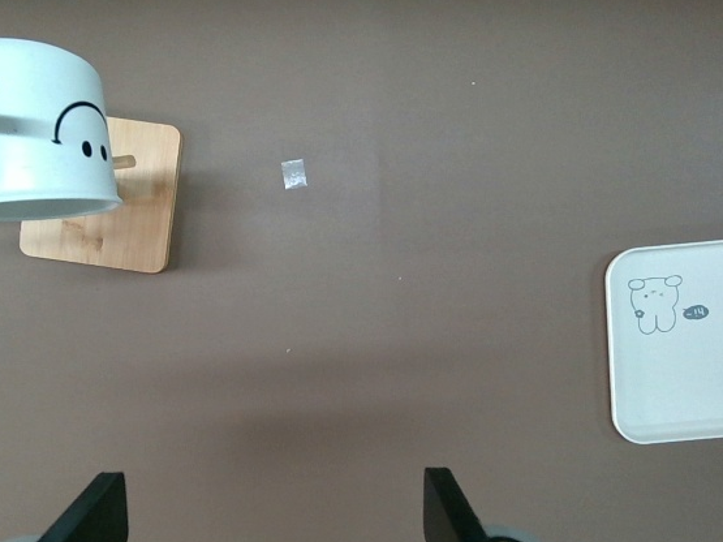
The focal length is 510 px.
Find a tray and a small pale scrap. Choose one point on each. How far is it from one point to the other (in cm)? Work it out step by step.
Tray: at (663, 288), depth ≈ 55.2 cm
Small pale scrap: at (293, 168), depth ≈ 54.6 cm
Gap in the image plane ≈ 42.8 cm
Depth gap = 55.2 - 54.6 = 0.6 cm
Straight-line distance = sqrt(gap in the image plane^2 + depth gap^2) = sqrt(42.8^2 + 0.6^2) = 42.8 cm
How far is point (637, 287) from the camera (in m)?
0.55
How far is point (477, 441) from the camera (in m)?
0.56
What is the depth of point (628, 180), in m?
0.55
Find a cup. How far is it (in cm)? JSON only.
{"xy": [26, 149], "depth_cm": 26.6}
